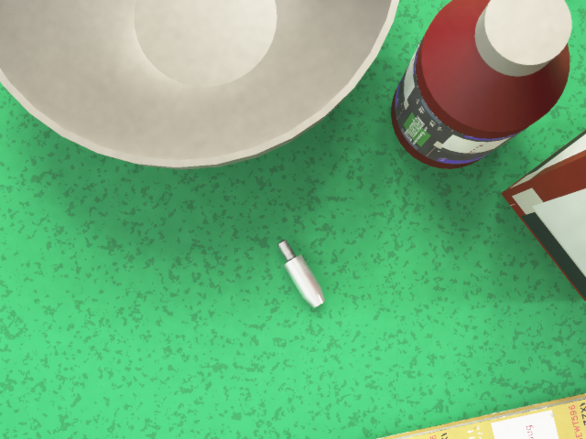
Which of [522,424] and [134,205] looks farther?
[134,205]

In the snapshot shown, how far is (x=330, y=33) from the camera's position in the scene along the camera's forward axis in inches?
13.61

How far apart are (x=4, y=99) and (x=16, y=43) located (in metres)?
0.061

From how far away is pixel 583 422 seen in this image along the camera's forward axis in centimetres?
33.8

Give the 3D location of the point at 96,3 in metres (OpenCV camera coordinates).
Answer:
(-0.102, -0.112, 0.359)

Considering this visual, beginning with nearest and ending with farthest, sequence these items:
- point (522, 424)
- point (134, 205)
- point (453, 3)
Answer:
1. point (453, 3)
2. point (522, 424)
3. point (134, 205)

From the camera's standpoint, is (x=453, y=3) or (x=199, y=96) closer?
(x=453, y=3)

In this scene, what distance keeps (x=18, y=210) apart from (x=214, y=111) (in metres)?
0.115

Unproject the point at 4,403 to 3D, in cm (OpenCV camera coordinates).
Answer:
(-14.6, 9.3, 35.1)

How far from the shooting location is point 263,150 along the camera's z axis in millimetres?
281

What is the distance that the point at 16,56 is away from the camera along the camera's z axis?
30.8cm

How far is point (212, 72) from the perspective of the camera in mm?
363

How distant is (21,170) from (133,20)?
0.322 feet

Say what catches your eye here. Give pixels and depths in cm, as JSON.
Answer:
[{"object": "bottle", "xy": [481, 78], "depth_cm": 25.7}]

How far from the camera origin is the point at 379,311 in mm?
355

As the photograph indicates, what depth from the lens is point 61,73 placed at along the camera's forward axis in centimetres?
33.2

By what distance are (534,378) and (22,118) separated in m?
0.297

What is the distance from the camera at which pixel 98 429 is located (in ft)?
1.147
